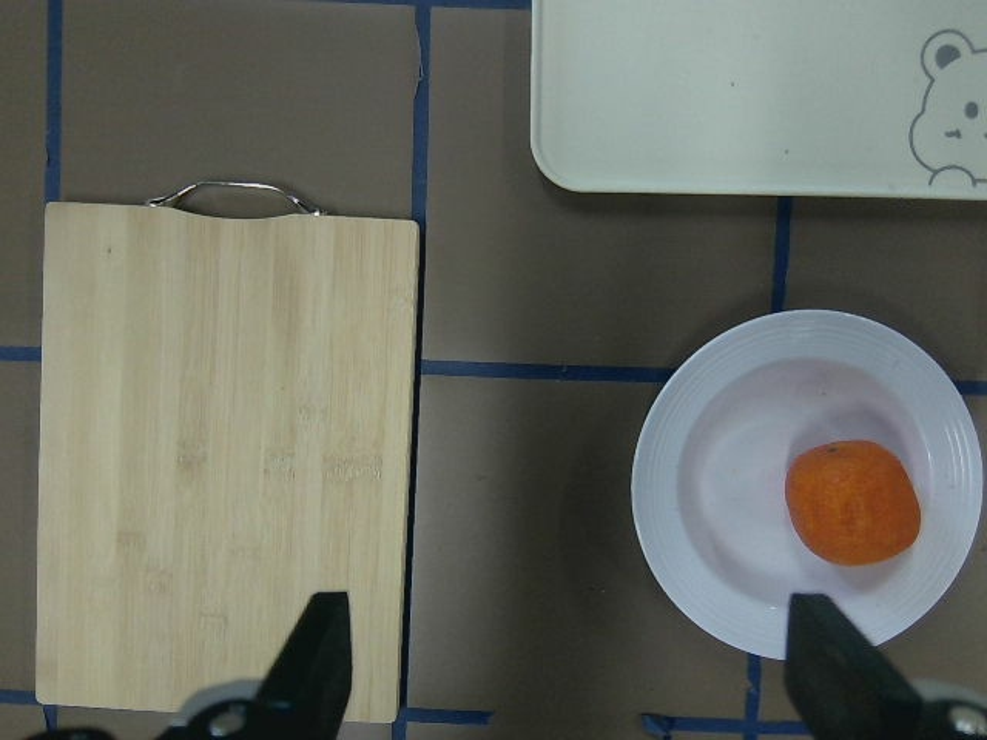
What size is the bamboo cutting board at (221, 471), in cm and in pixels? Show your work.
Actual span: about 30.9 cm
Endpoints: (211, 684), (234, 219)
Span in the image = sqrt((234 - 211)^2 + (684 - 219)^2) = 466 px
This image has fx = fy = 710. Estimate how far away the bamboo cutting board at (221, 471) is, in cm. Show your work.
Distance = focal length * actual span / span in the image = 710 * 30.9 / 466 = 47.1 cm
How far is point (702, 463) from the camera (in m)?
0.47
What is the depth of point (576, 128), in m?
0.47
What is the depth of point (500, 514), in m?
0.48
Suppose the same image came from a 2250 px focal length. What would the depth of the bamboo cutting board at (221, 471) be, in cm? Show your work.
Distance = focal length * actual span / span in the image = 2250 * 30.9 / 466 = 149.2 cm
